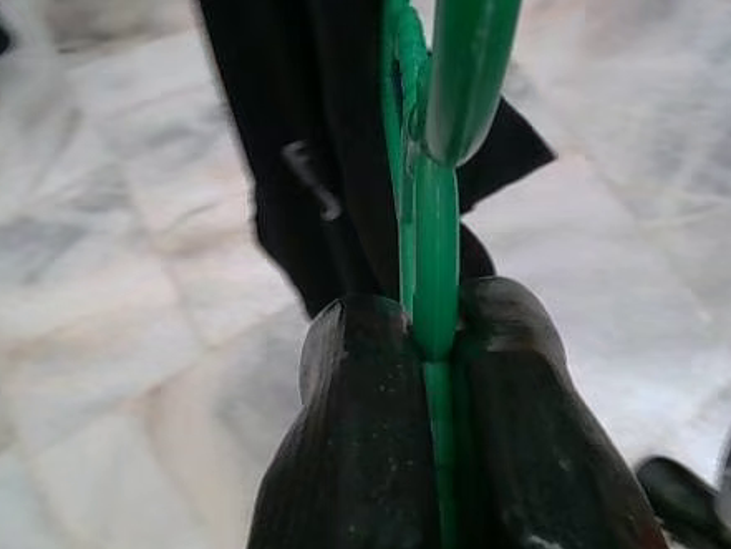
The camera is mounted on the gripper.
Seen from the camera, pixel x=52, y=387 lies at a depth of 87.9 centimeters.
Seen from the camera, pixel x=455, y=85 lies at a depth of 6.3 centimeters.
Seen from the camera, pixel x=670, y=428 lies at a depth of 79.7 centimeters.
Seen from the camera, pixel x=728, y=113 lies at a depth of 96.6 centimeters.
